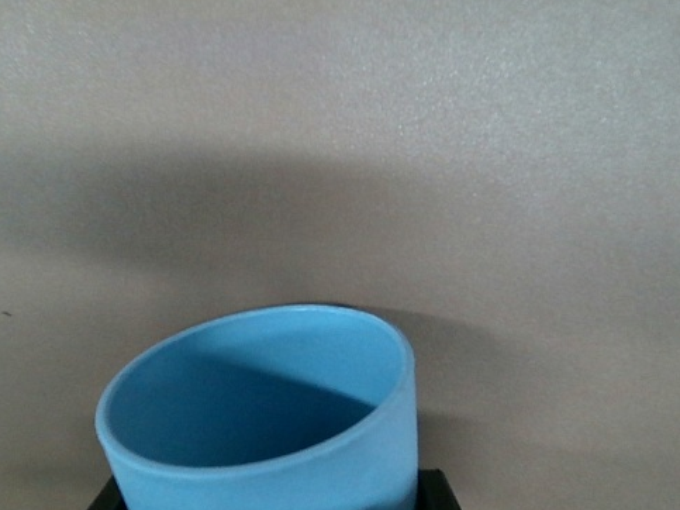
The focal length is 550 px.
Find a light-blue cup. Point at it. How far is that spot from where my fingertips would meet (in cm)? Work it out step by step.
Where the fingertips would meet: at (281, 492), depth ≈ 16.4 cm
Light-blue cup: at (259, 433), depth ≈ 17.3 cm
Forward = object depth - fingertip depth = 17.3 - 16.4 = 0.9 cm
Right of the fingertips ≈ -0.7 cm
Down from the fingertips ≈ -1.6 cm
Distance = sqrt(forward^2 + right^2 + down^2) = sqrt(0.9^2 + (-0.7)^2 + (-1.6)^2) = 2.0 cm
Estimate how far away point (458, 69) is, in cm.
14.6
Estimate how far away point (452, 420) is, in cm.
17.1
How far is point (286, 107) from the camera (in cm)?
15.3
